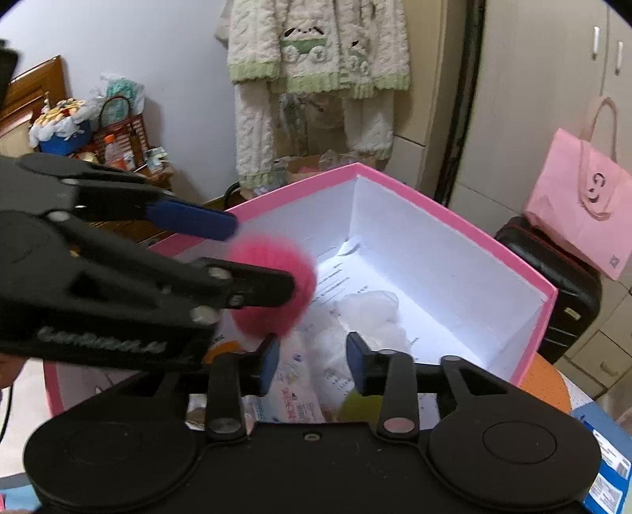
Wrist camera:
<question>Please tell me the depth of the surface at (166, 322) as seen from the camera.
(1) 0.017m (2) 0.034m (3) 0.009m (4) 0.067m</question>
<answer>4</answer>
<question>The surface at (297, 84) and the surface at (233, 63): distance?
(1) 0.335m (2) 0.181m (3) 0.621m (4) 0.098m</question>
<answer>2</answer>
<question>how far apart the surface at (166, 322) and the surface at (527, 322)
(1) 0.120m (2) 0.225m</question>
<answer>2</answer>
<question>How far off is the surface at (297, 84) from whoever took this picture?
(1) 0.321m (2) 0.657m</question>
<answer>2</answer>
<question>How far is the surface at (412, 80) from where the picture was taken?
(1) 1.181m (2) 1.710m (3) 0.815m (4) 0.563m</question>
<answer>3</answer>
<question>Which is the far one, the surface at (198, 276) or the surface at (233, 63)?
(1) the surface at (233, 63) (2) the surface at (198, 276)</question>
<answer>1</answer>
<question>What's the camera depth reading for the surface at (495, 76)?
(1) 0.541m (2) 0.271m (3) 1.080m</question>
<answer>1</answer>
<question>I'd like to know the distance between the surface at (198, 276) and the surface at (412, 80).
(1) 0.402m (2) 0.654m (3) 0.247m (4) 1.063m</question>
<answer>4</answer>
